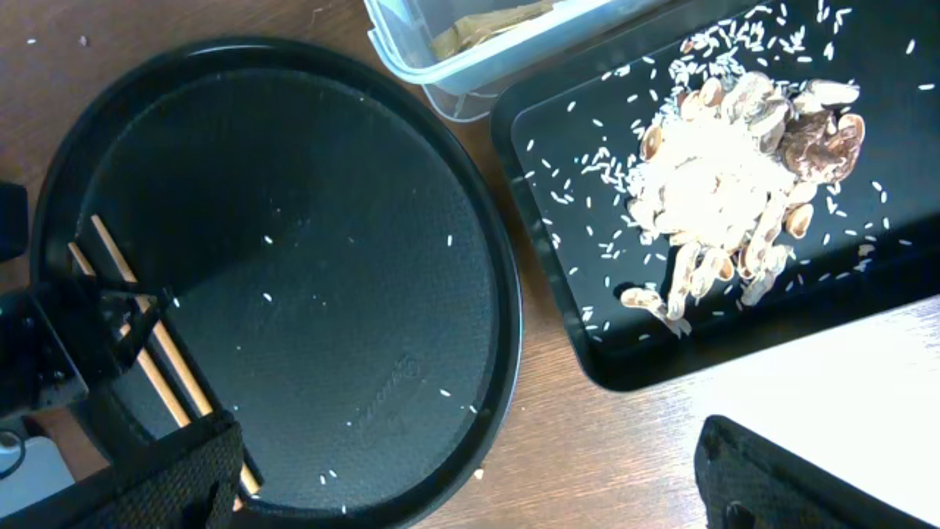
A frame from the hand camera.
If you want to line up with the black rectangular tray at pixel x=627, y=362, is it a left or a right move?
right
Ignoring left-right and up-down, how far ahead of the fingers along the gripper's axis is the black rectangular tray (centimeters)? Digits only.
17.7
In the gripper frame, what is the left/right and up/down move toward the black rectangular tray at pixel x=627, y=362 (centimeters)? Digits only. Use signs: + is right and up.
(10.2, -11.1)
